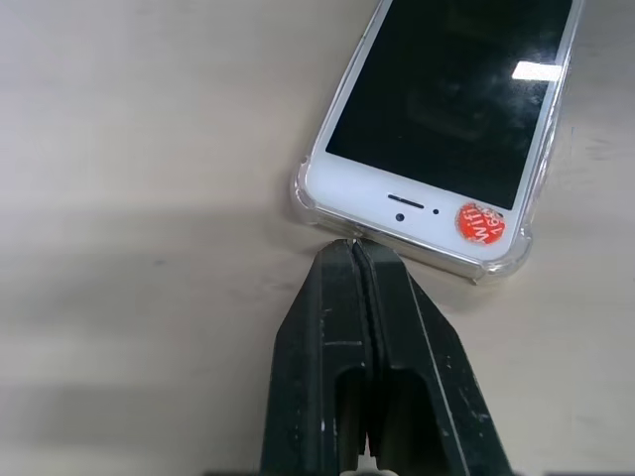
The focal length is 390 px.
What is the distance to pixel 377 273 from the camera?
0.078 meters

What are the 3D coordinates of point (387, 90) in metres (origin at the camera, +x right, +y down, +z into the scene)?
(0.020, -0.043, 0.112)

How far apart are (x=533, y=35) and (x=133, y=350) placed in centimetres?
14.2

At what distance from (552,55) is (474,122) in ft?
0.109

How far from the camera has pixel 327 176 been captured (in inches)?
4.14

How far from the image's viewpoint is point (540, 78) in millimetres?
110

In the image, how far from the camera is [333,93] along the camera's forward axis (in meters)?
0.116

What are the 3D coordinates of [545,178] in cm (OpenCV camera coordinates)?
(6.1, -1.6, 10.4)

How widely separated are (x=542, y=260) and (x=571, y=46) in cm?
6.7

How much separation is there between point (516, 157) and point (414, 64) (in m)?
0.040

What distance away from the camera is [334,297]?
0.228ft

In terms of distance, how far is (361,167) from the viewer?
10.5 cm

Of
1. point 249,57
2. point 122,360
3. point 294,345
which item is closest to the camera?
point 294,345

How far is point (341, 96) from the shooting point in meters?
0.113

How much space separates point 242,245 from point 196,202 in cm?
1.9

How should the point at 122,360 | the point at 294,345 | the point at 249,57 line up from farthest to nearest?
the point at 249,57 > the point at 122,360 > the point at 294,345

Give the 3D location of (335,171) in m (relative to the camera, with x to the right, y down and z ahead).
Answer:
(0.005, -0.018, 0.105)

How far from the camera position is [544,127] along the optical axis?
10.6 centimetres

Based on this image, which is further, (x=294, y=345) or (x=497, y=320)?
(x=497, y=320)

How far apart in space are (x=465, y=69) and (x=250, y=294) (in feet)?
0.289

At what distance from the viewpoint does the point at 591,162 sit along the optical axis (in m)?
0.106

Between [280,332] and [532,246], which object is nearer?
[280,332]

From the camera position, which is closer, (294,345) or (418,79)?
(294,345)
